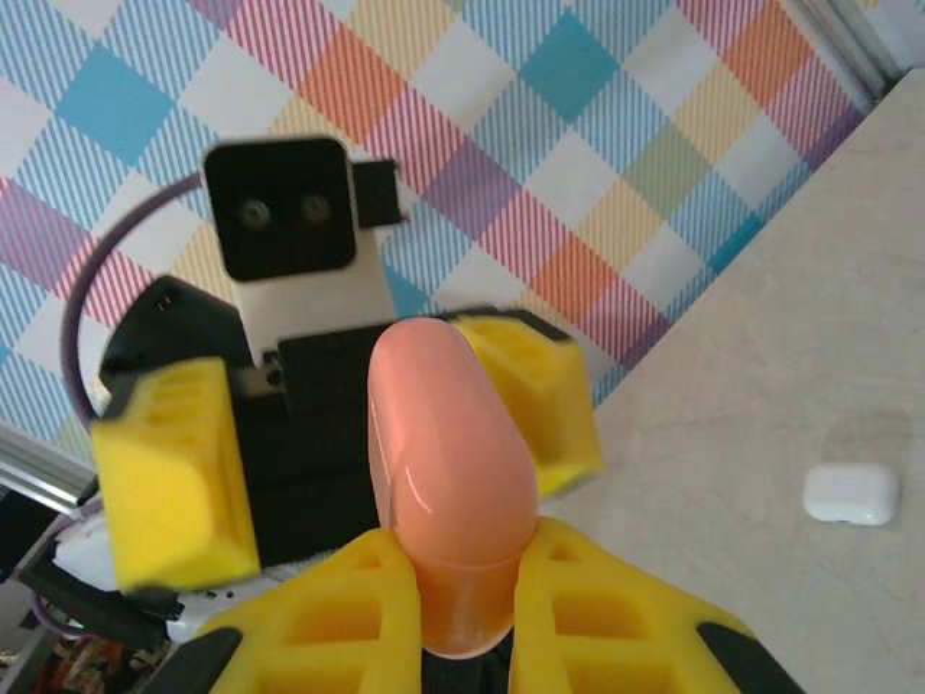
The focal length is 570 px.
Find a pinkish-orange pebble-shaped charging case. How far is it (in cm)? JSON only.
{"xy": [441, 463], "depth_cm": 8.0}
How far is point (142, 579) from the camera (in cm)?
10.9
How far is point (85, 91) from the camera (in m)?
0.58
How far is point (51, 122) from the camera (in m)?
0.59
